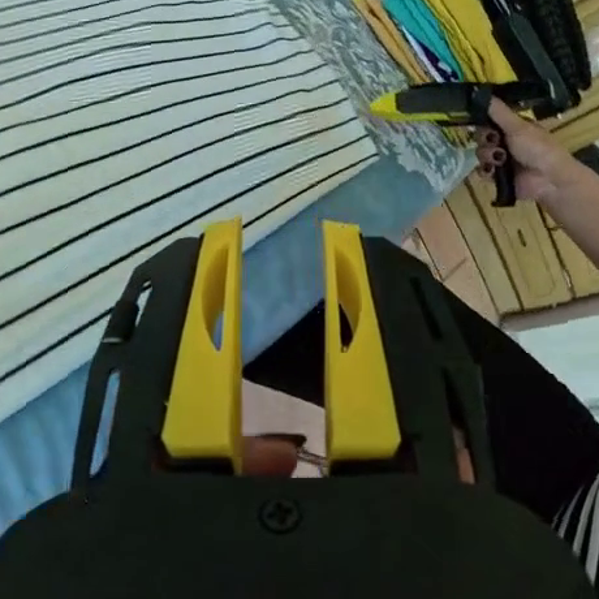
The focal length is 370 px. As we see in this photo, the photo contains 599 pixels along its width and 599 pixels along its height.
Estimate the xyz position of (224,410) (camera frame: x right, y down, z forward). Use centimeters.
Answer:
(-1.5, 2.3, 7.1)

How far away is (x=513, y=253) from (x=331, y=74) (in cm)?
150.1

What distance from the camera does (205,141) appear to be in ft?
0.919

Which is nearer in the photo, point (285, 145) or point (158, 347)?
point (158, 347)

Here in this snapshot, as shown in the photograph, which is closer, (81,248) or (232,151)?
(81,248)

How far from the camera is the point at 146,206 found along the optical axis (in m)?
0.240

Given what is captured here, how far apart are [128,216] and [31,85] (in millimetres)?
136

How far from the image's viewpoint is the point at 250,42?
13.38 inches

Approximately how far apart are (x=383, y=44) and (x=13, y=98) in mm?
606

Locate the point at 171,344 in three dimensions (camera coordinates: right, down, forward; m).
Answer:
(-0.029, 0.011, 0.081)

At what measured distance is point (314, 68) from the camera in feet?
1.307

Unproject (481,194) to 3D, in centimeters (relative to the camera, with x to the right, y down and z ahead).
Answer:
(86.1, -46.2, 154.7)

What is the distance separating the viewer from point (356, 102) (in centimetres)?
43.9

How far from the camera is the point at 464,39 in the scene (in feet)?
1.506

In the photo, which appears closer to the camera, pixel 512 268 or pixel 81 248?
pixel 81 248

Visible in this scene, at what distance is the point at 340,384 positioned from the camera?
0.077 metres

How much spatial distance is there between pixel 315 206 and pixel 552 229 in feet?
4.893

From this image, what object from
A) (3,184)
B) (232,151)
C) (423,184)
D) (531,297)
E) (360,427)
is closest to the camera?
(360,427)

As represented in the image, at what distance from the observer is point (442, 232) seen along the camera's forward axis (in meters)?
1.651

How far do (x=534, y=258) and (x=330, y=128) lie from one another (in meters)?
1.524

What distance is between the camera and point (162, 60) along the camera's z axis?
0.268 m

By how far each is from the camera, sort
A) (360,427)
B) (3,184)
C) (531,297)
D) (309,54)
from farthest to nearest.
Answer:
1. (531,297)
2. (309,54)
3. (3,184)
4. (360,427)

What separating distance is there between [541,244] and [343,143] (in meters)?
1.464
